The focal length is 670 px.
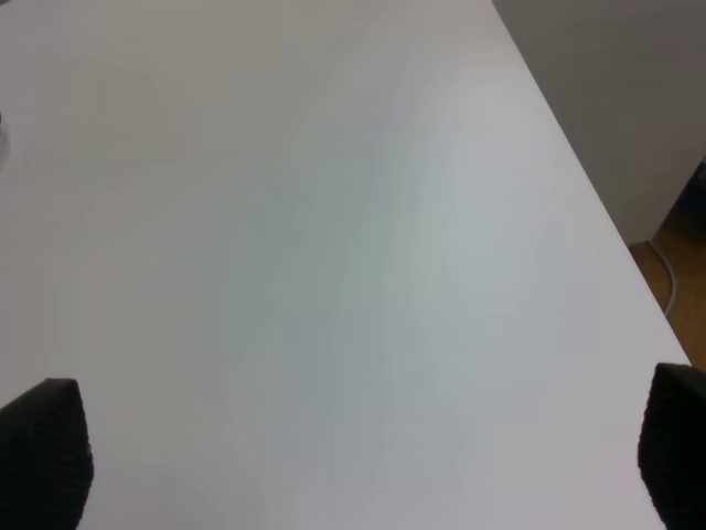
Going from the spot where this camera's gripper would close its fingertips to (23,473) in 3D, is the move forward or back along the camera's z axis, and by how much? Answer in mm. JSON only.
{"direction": "back", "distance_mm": 28}

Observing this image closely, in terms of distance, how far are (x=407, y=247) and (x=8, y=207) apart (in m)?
0.26

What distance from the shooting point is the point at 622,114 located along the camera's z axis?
3.143 feet

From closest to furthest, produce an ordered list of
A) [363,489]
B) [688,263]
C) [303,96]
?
[363,489] < [303,96] < [688,263]

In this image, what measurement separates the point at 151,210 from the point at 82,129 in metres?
0.10

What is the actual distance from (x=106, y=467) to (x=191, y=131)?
0.25 m

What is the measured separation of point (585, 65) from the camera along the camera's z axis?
2.819 feet

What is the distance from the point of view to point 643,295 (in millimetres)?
419

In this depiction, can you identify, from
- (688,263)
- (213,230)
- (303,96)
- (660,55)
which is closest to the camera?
(213,230)

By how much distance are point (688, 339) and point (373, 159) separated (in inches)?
43.19

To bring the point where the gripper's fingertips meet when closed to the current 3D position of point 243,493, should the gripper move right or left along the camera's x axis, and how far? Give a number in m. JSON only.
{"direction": "left", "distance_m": 0.057}

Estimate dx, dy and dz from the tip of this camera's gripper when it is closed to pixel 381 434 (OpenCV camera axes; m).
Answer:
(0.011, 0.059, 0.233)

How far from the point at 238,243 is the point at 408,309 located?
11.7 centimetres

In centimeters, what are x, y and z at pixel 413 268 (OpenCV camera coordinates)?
(3.6, 0.2, 42.4)

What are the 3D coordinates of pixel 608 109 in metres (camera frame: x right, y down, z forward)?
(0.352, -0.216, 0.944)

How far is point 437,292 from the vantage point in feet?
1.36

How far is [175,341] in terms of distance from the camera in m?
0.38

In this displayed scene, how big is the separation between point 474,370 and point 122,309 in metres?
0.21

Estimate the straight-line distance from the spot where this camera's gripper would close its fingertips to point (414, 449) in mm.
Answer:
240

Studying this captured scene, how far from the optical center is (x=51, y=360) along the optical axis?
1.217 feet

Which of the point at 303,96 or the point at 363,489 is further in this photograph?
the point at 303,96

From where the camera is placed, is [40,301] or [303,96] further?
[303,96]

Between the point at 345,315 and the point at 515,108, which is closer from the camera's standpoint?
the point at 345,315

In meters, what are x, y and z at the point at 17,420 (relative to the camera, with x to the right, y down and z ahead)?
(-0.047, 0.022, 0.095)

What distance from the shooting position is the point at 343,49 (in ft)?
1.87

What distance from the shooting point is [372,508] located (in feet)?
1.08

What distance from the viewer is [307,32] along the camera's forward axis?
58.1cm
